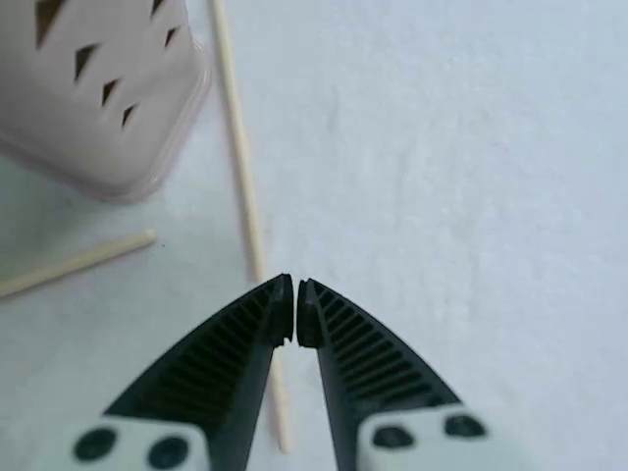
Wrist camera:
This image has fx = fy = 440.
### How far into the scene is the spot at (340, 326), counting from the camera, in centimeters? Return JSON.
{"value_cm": 11.0}

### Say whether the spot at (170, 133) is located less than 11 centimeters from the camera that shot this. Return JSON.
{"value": false}

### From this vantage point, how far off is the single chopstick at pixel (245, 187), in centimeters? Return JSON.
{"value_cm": 18.1}

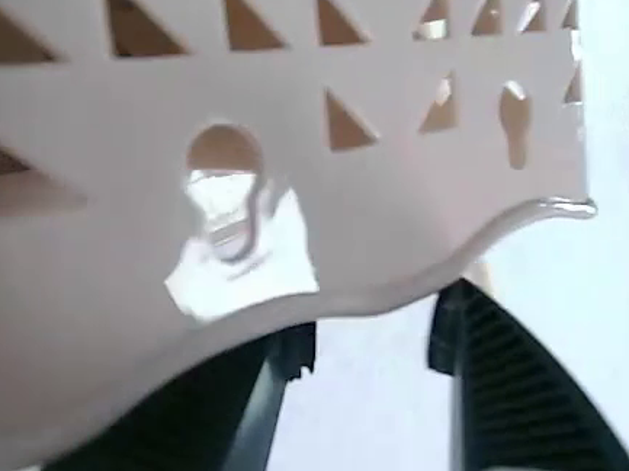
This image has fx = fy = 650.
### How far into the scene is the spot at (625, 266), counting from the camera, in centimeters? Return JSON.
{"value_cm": 32.8}

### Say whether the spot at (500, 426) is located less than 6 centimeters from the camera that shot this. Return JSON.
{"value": false}

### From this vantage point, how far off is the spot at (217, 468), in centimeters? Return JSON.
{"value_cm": 8.6}

